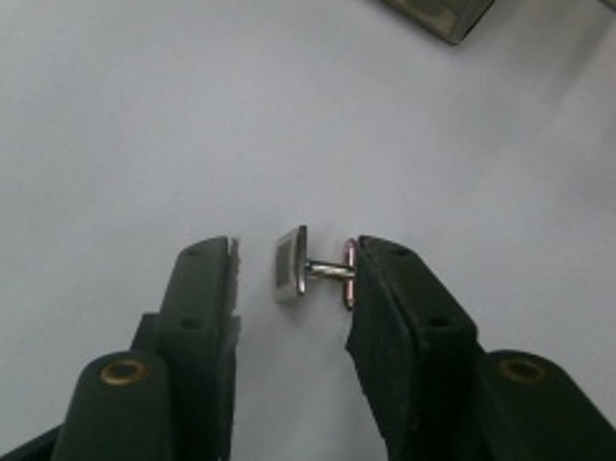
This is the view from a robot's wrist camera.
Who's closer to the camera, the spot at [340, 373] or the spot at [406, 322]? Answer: spot at [406, 322]
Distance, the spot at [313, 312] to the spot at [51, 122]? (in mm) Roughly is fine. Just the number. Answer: 86
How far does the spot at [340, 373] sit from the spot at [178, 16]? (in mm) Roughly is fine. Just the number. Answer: 105
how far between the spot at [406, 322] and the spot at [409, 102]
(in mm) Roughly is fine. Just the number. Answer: 86
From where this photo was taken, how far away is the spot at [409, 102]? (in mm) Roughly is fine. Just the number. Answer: 150
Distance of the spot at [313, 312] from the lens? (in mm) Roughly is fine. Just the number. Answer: 136
